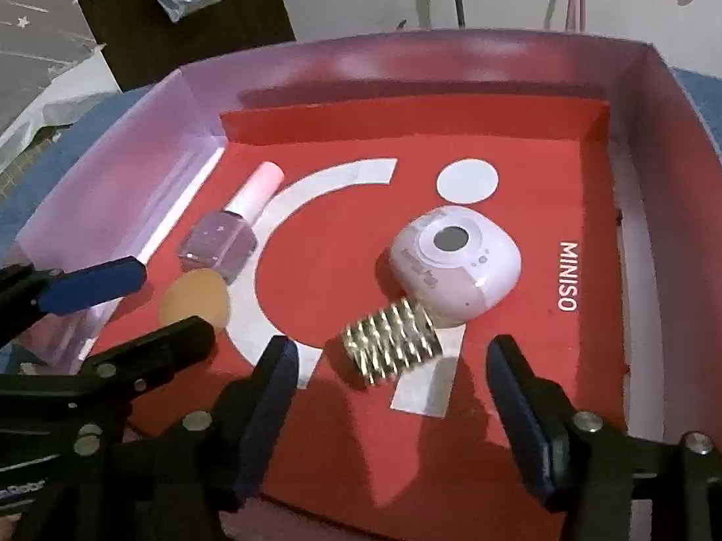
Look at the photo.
<question>Which piece, right or left, would the sponge @ x=194, y=302 land in if the picture were sliced top to bottom at a point between the compact @ x=454, y=263 and the sponge @ x=194, y=302?</question>
<answer>left</answer>
<question>Drag the bottle @ x=225, y=231 horizontally toward the nearest side edge of the frame. Which of its sides is at the back, right or left?</question>
<answer>right</answer>
<question>If this photo were cropped to just its left half, would most of the bottle @ x=225, y=231 survive the crop?</question>
<answer>yes</answer>
<question>Hauling the sponge @ x=194, y=302 over to the gold cylinder @ x=392, y=340, which side of the sponge @ x=194, y=302 is the leading side, right or left?</question>
<answer>right</answer>
